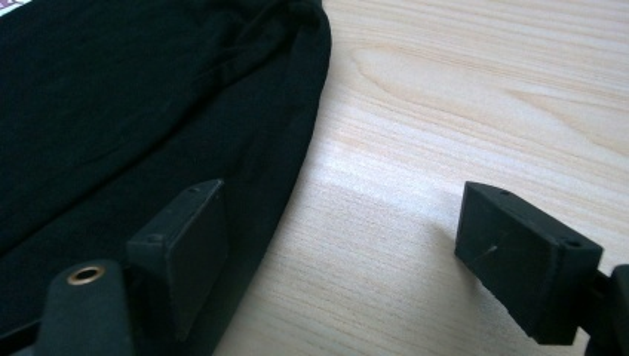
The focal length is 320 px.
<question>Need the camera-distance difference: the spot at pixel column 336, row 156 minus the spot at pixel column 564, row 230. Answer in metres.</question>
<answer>The gap is 0.059 meters.</answer>
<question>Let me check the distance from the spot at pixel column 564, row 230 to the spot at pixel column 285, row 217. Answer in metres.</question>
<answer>It comes to 0.075 meters.</answer>
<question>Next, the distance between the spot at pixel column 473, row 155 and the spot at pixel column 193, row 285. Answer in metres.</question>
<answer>I'd say 0.107 meters.</answer>
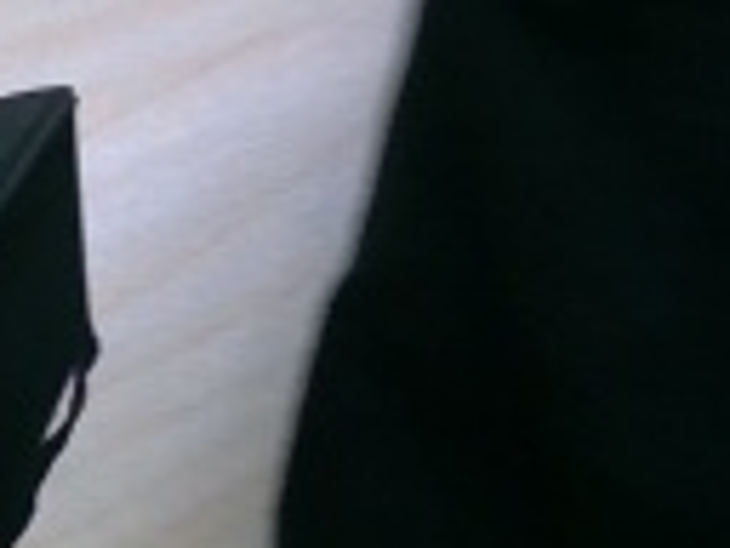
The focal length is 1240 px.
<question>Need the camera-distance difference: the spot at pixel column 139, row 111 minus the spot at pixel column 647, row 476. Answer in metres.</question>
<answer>The gap is 0.039 meters.</answer>
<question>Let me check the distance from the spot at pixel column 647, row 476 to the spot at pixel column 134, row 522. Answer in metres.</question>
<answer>It comes to 0.061 meters.</answer>
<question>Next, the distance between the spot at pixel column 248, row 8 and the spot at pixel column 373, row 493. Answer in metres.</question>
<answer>I'd say 0.072 meters.</answer>
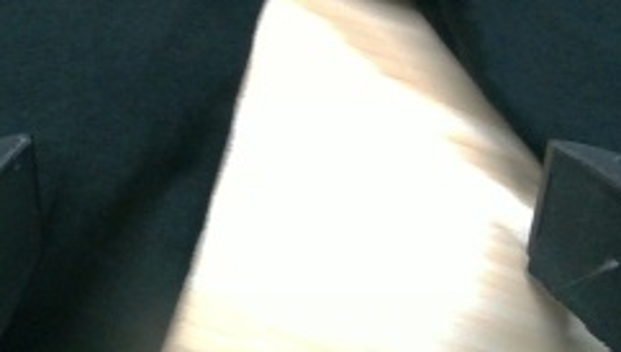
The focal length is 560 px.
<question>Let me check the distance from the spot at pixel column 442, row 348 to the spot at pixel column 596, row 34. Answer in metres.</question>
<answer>It comes to 0.066 meters.</answer>
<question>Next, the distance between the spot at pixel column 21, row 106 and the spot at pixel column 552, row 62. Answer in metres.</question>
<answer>I'd say 0.099 meters.</answer>
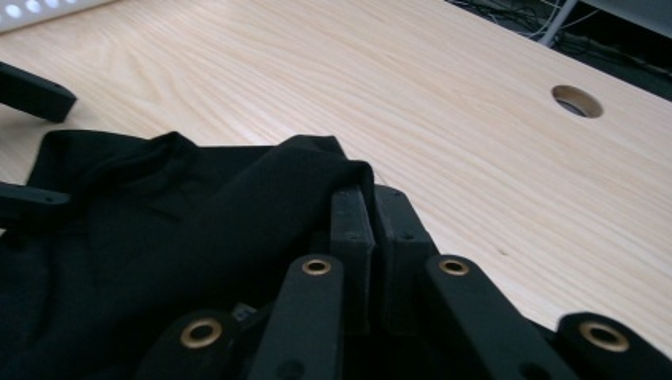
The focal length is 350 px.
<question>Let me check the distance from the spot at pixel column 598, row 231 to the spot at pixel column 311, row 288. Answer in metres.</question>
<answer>It comes to 0.255 meters.</answer>
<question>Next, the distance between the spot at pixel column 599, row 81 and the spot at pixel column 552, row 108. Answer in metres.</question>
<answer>I'd say 0.098 meters.</answer>
